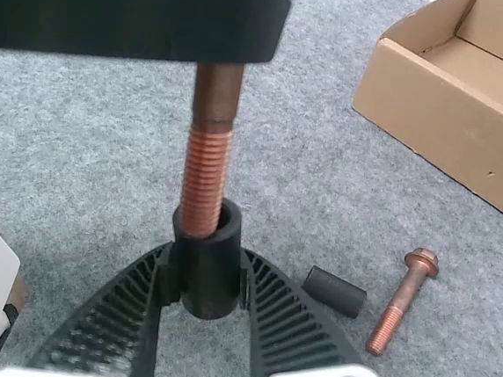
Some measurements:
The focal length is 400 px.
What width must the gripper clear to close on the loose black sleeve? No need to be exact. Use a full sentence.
In reality, the loose black sleeve is 17 mm wide.
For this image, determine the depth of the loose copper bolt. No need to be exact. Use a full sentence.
The distance between the lens and the loose copper bolt is 236 mm.
